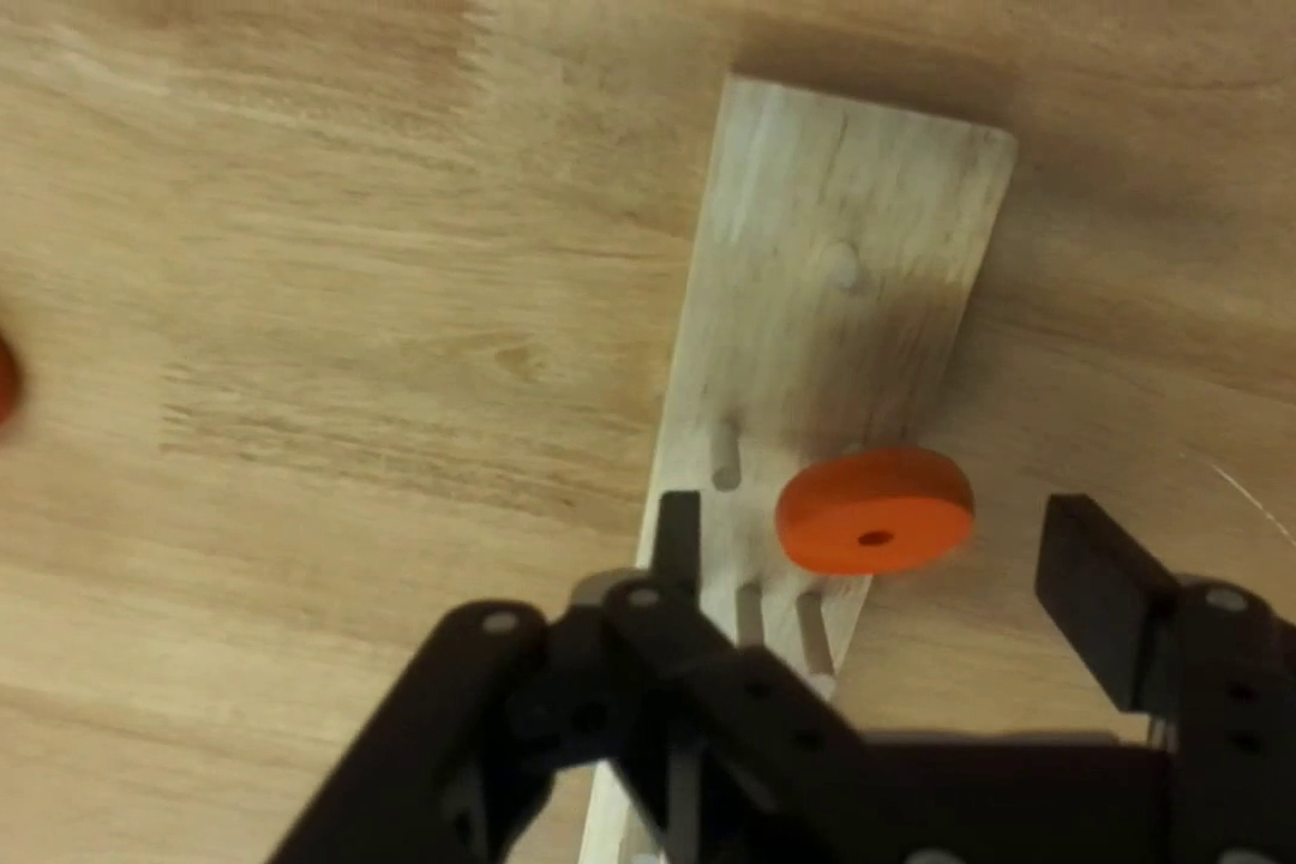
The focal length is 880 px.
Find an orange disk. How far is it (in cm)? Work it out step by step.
Position in the image: (874, 511)
Edges: (776, 528), (971, 496)
Size in the image = √((971 - 776)² + (528 - 496)²) = 198 px
Physical size ≈ 3.6 cm
Depth = focal length × physical size / size in the image = 880 × 3.6 / 198 = 16.0 cm
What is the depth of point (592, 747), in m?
0.117
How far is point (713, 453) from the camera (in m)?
0.180
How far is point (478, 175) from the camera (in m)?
0.167
